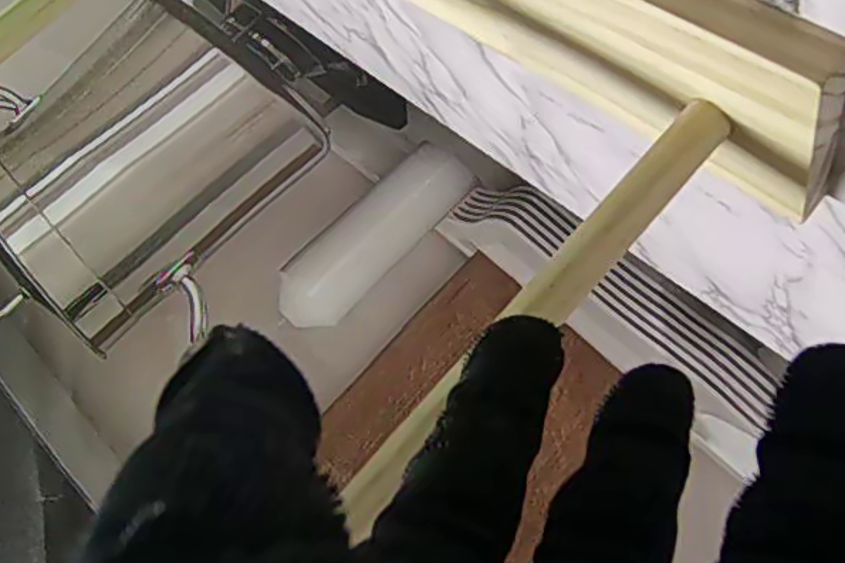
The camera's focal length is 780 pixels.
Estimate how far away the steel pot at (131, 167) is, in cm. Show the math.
Physical size ≈ 27.2 cm
Opposite edges: (29, 297), (213, 27)
Apparent size = √((213 − 29)² + (297 − 27)²) = 327 px
Depth = focal length × physical size / apparent size = 780 × 27.2 / 327 = 64.9 cm
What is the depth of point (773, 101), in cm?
20.8
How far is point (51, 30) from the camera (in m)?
0.71
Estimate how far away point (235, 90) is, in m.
0.66
